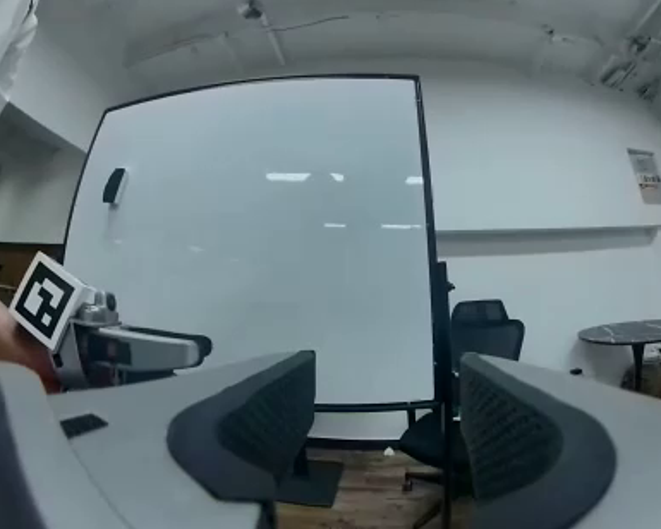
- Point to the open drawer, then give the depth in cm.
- I'd need a view that shows the open drawer, and this one doesn't.
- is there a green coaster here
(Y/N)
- N
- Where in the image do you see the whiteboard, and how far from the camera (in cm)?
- (263, 244), 64cm
